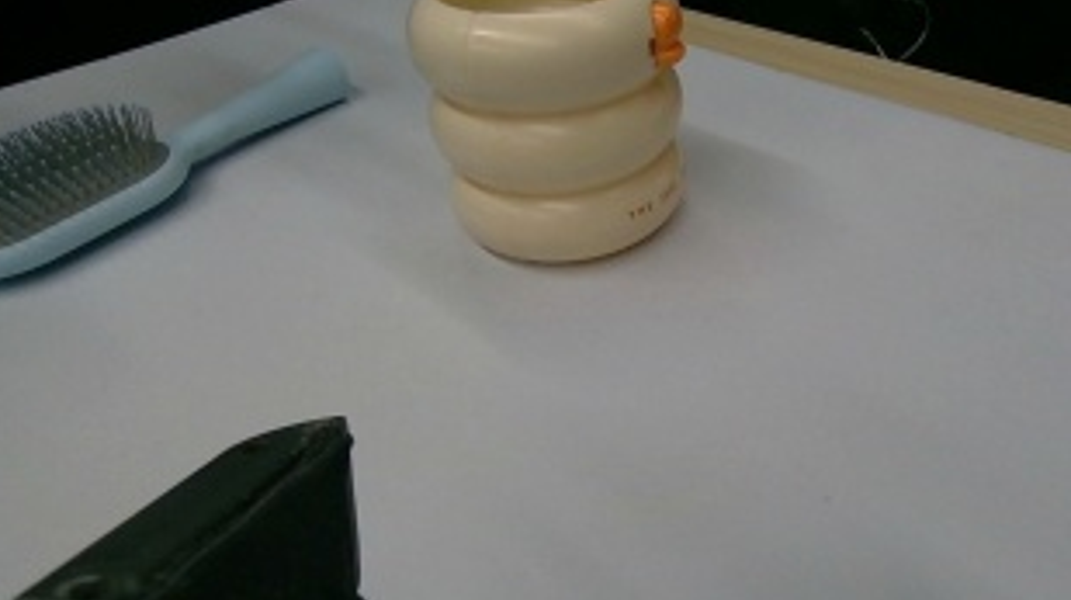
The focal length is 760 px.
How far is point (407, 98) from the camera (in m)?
0.45
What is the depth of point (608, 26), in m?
0.26
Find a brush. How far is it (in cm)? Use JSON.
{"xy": [53, 185], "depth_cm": 35.3}
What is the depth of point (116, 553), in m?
0.06
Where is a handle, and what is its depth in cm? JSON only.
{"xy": [310, 84], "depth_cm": 43.1}
